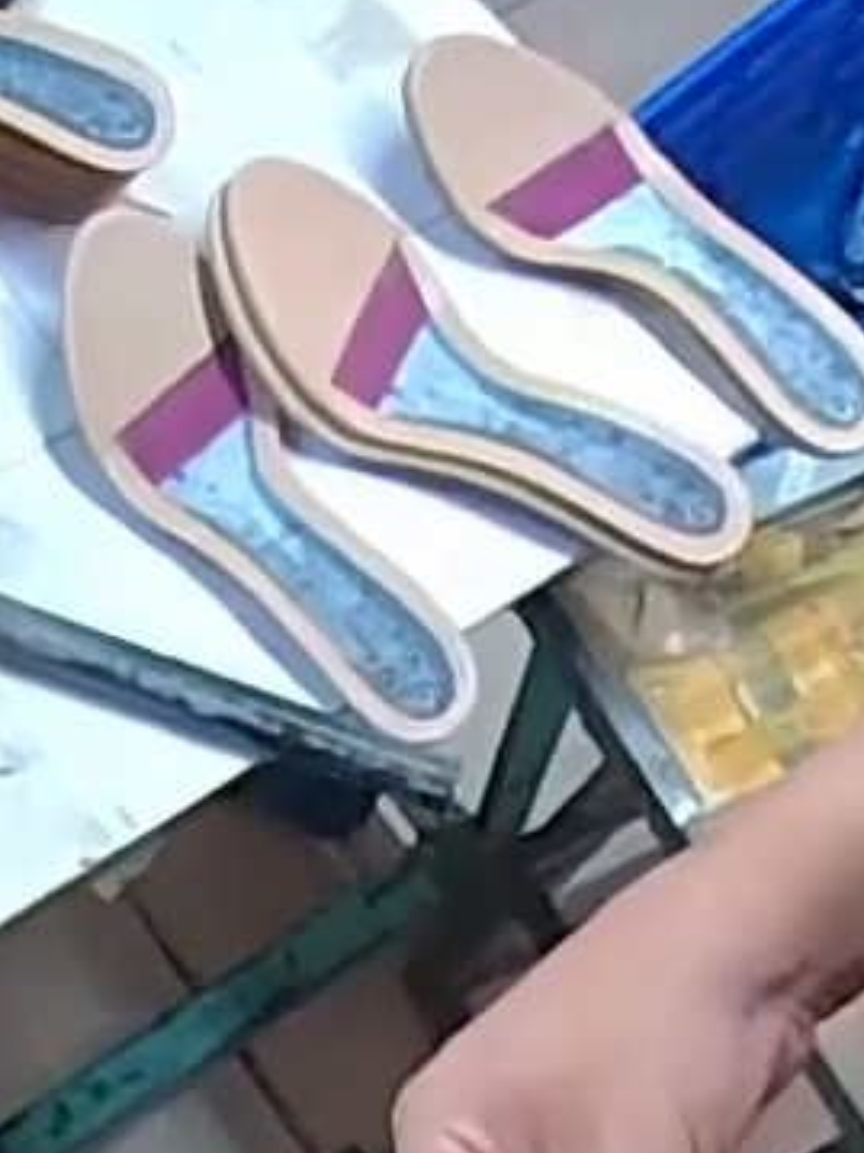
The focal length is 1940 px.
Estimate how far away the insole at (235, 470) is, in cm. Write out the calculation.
Endpoints: (82, 228), (427, 746)
Real size ≈ 24.2 cm
Size in pixels = √((427 − 82)² + (746 − 228)²) = 622 px
Depth = focal length × real size ÷ size in pixels = 1940 × 24.2 ÷ 622 = 75.5 cm
